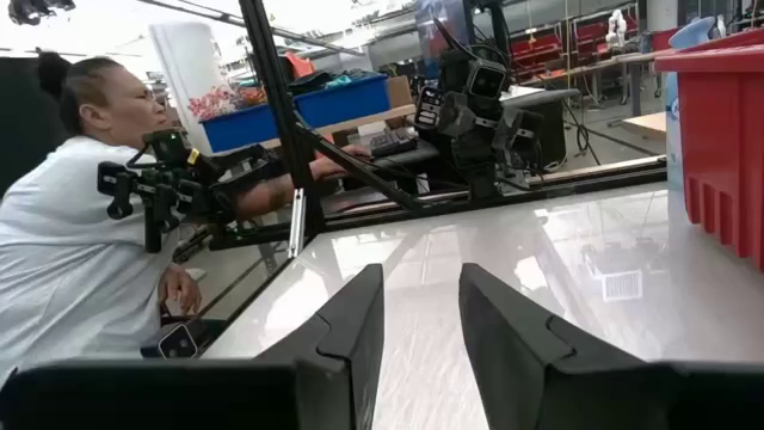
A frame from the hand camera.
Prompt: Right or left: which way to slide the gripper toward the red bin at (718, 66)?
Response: right

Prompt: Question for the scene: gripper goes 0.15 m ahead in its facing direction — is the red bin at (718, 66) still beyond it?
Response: yes

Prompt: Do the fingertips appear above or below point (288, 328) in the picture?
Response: above

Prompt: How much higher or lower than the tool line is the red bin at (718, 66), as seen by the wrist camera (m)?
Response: up: 0.061 m

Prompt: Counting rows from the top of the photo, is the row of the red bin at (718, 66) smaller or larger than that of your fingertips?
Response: smaller

